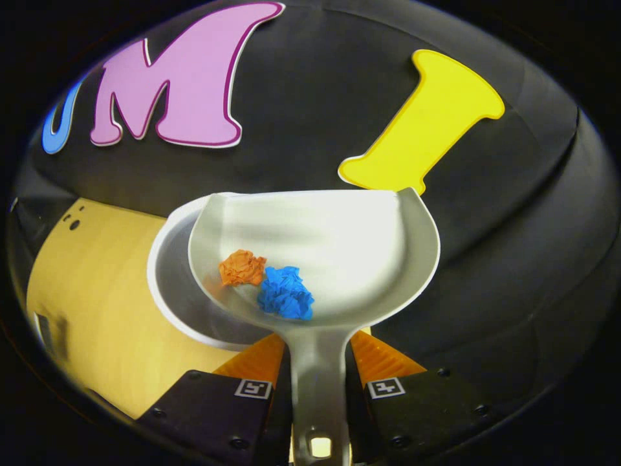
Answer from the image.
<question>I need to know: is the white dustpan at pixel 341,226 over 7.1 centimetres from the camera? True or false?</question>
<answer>True.</answer>
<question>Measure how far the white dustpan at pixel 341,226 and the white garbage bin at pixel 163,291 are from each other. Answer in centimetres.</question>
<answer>Approx. 18.3 centimetres.</answer>
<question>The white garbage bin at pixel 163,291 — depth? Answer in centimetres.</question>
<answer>Approx. 15.4 centimetres.</answer>
